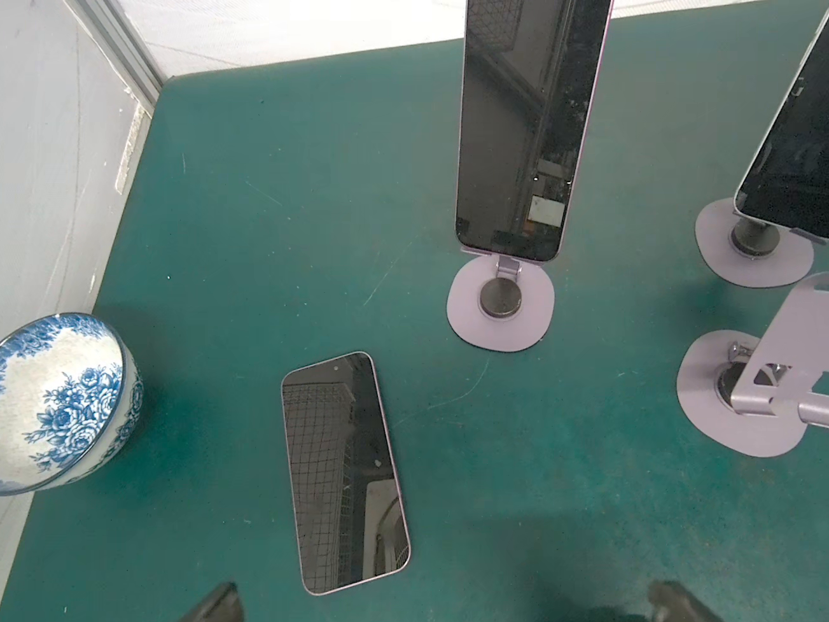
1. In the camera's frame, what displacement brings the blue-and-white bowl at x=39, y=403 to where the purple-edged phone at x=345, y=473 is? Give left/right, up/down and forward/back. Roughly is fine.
Right 9 in; down 2 in; back 1 in.
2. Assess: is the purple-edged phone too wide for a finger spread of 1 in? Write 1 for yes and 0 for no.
1
